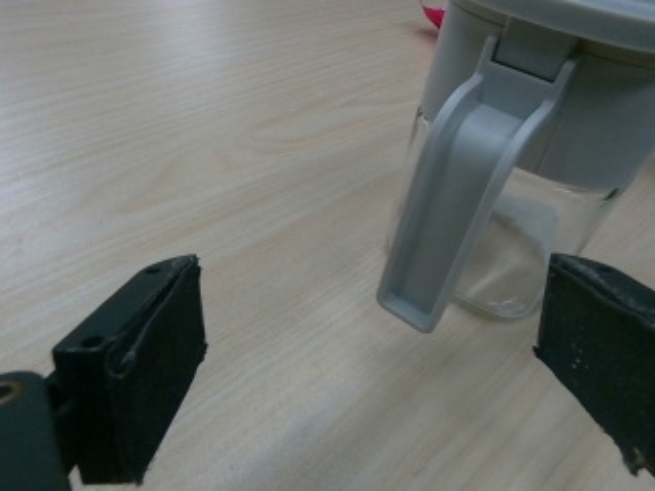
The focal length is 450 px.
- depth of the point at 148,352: 7 cm
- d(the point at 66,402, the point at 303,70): 31 cm
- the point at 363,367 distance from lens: 16 cm
